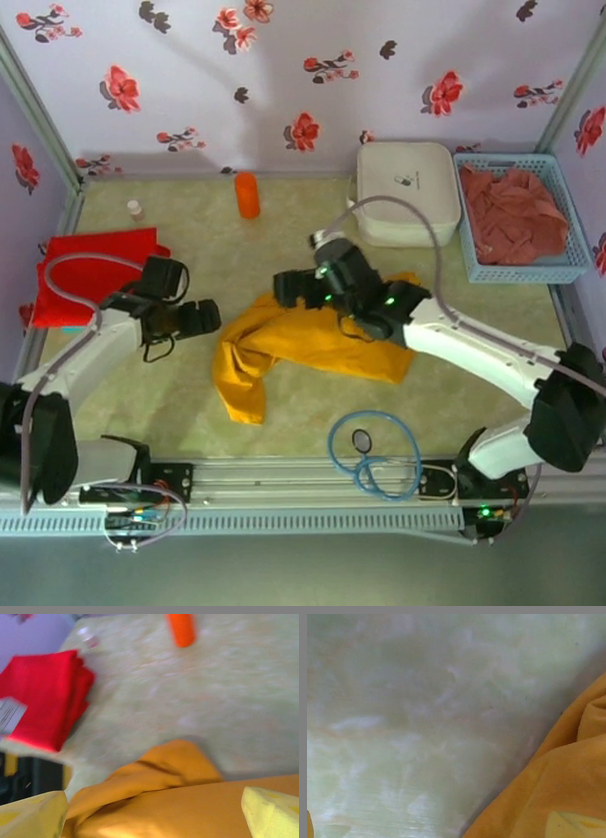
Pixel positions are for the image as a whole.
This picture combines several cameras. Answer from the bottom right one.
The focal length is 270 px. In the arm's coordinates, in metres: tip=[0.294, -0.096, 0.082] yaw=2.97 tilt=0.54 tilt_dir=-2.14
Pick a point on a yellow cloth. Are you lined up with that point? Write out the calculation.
Yellow cloth: pixel (575, 764)
Where the gripper would land: (404, 771)
Offset right in the picture ≈ 0.085 m
Offset up in the picture ≈ 0.008 m
Picture right, in the arm's axes = (cos(yaw), sin(yaw)) = (cos(2.97), sin(2.97)) = (-0.985, 0.171)
Picture up, in the arm's axes = (-sin(yaw), cos(yaw)) = (-0.171, -0.985)
Move = offset right × picture right + offset up × picture up = 0.085 × (-0.985, 0.171) + 0.008 × (-0.171, -0.985) = (-0.085, 0.007) m
Goal = tip + move = (0.294, -0.096) + (-0.085, 0.007) = (0.209, -0.089) m
Length of the move = √((-0.085)² + 0.007²) = 0.085 m
Lined up (within 0.02 m)? 0.085 ≥ 0.02, so no
